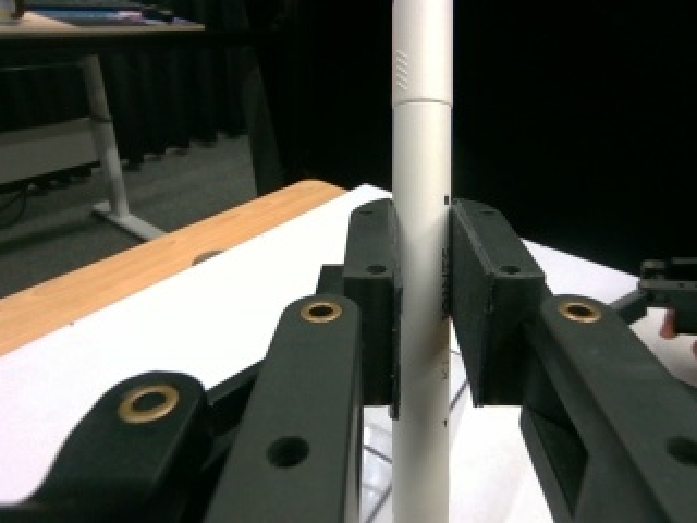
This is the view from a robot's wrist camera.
1. I'd like to know the distance between pixel (127,112) and pixel (682,365). I need it in cm.
248.2
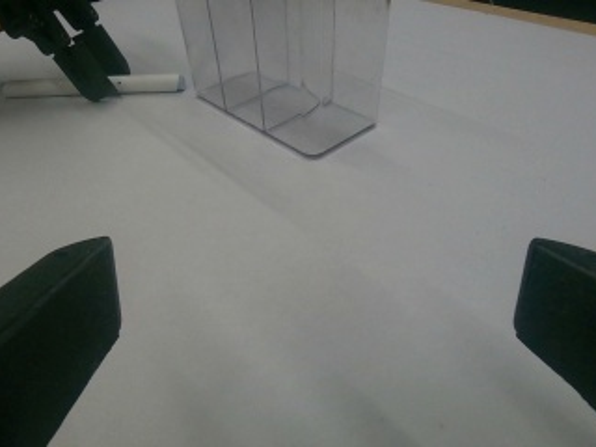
2. I'd like to know the distance between pixel (19,36) and pixel (222,371). I need it in cm.
25.1
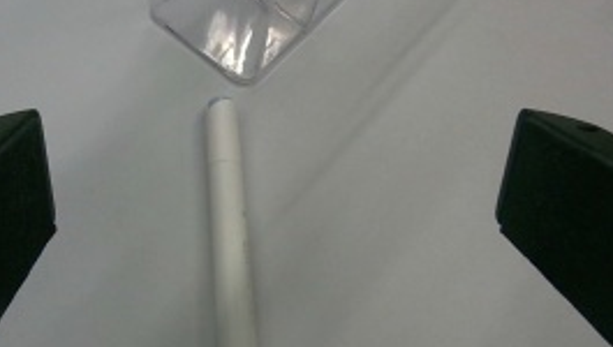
3. I'd like to know the distance between pixel (498,170) and pixel (486,234). I need it in cm.
3.0
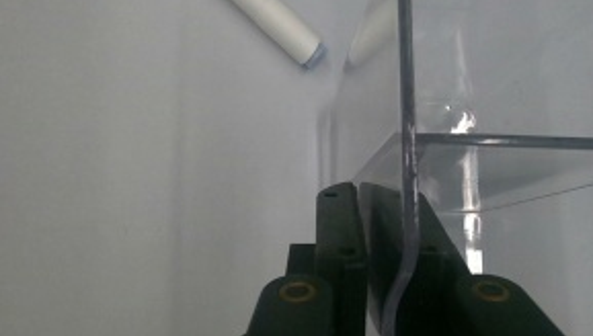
4. I'd like to know the distance between pixel (111,103) and pixel (528,132). I need it in cm.
17.0
